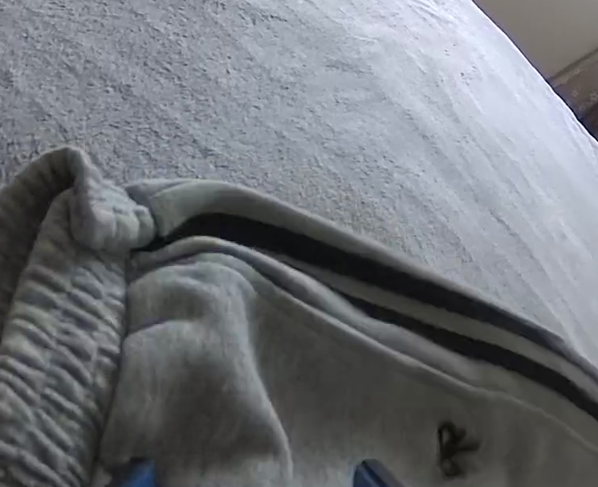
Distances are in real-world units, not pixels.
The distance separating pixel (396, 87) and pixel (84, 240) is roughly 16 in.
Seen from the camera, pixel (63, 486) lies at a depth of 5 in.
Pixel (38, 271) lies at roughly 6 in from the camera.
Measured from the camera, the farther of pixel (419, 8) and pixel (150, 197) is pixel (419, 8).
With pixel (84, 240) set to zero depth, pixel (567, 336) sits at 12 in.
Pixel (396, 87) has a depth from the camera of 20 in.
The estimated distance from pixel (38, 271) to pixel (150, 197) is 2 in.
